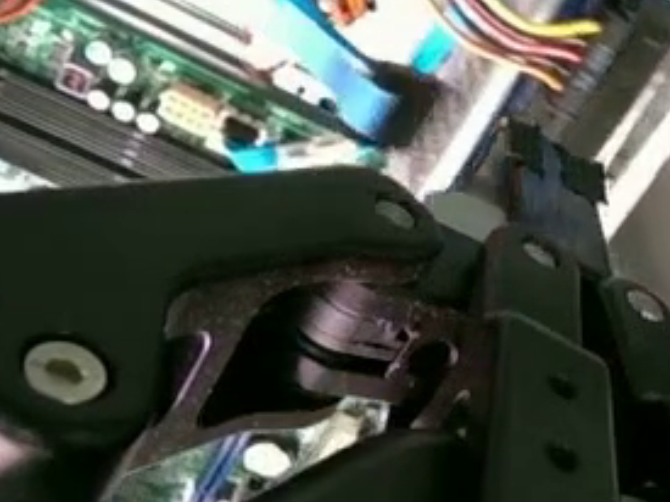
The camera is separated from pixel (x=125, y=279) by 84 mm.
In this image, the depth of pixel (x=481, y=15) is roughly 204 mm.
Pixel (x=1, y=410) and pixel (x=466, y=269) are 69 mm apart.
Pixel (x=62, y=130) appears at a camera distance of 378 mm.
Between pixel (x=1, y=410) and pixel (x=179, y=42), the greater distance from the camera belongs to pixel (x=179, y=42).
Measured from the camera, pixel (x=198, y=162) is 381 mm away.
